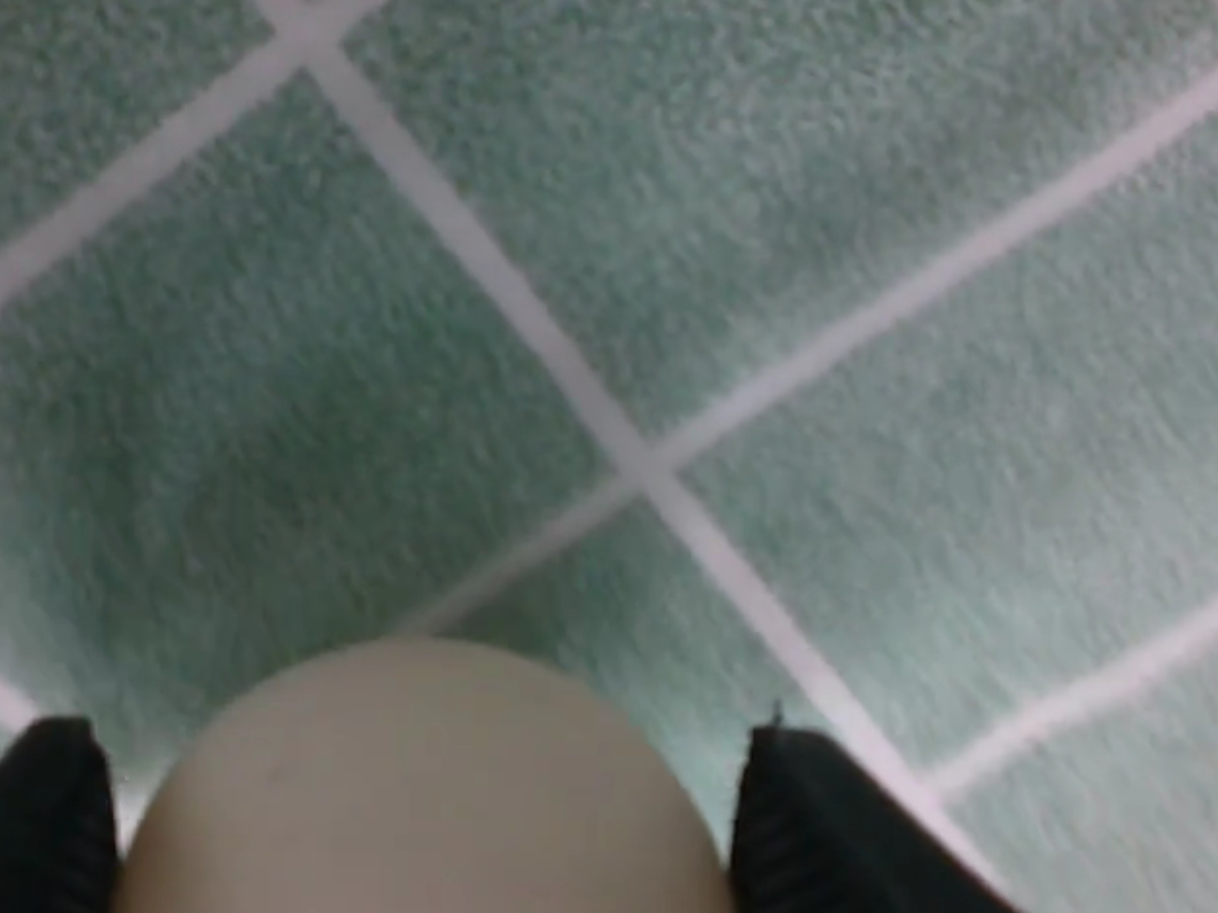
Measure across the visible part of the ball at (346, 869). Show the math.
Physical span ≈ 3.6 cm
Edge pixels: (125, 869), (723, 869)
Apparent span = 723 - 125 = 598 px
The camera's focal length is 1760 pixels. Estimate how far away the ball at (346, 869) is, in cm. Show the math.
Depth = focal length * physical span / apparent span = 1760 * 3.6 / 598 = 10.6 cm
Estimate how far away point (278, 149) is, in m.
0.110
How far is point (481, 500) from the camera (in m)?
0.121
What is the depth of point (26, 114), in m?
0.108
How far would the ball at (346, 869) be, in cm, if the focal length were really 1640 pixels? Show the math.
Depth = focal length * physical span / apparent span = 1640 * 3.6 / 598 = 9.9 cm
